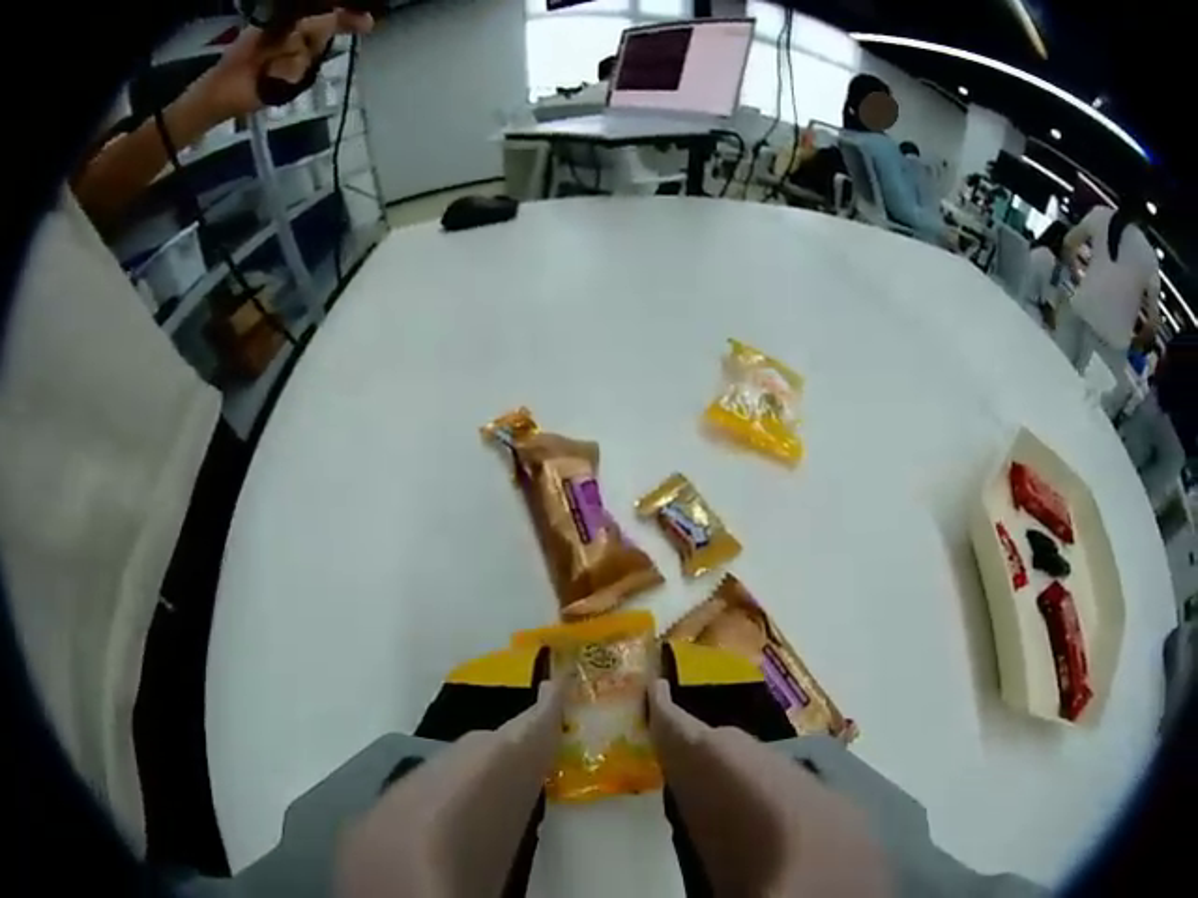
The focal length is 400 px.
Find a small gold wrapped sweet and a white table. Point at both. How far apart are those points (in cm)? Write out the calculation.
Small gold wrapped sweet: at (687, 522), depth ≈ 15.9 cm
White table: at (468, 337), depth ≈ 24.8 cm
Offset across the image ≈ 16.7 cm
Depth offset = 24.8 − 15.9 = 8.9 cm
Straight-line distance = √(offset across the image² + depth offset²) = √(16.7² + 8.9²) = 18.9 cm
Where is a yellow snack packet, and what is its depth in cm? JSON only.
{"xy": [603, 721], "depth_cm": 9.8}
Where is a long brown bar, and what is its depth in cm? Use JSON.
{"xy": [568, 515], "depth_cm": 14.7}
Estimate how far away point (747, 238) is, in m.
0.37
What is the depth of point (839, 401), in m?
0.21
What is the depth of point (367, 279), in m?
0.33
